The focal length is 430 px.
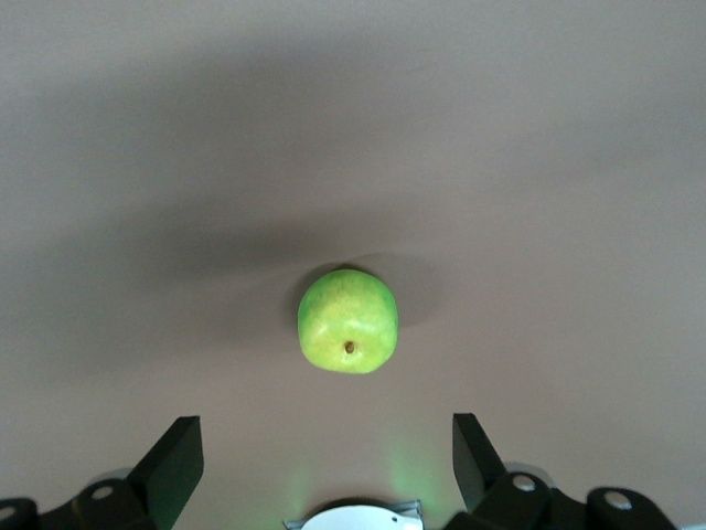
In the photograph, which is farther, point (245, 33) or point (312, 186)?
point (312, 186)

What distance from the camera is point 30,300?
359 millimetres

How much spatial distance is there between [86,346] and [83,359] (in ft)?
0.060

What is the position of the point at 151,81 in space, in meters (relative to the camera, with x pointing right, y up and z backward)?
(-0.131, 0.119, -0.272)

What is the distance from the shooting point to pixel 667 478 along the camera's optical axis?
1.861 ft

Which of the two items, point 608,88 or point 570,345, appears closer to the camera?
point 608,88

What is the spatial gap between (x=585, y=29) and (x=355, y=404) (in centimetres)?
37.9

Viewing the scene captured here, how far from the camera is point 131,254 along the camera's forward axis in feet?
1.116

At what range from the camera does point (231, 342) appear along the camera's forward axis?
1.300ft

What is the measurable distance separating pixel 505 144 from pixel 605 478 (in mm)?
500

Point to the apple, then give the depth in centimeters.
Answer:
(348, 320), 31.2 centimeters

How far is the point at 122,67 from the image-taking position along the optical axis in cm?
26.7

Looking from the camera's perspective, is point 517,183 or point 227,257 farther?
point 227,257

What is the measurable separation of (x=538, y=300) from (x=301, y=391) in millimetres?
247

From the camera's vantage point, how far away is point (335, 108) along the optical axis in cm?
28.8

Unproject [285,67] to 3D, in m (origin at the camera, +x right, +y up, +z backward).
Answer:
(-0.045, 0.127, -0.272)

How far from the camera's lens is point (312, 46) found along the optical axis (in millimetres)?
267

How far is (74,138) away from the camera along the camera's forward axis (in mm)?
289
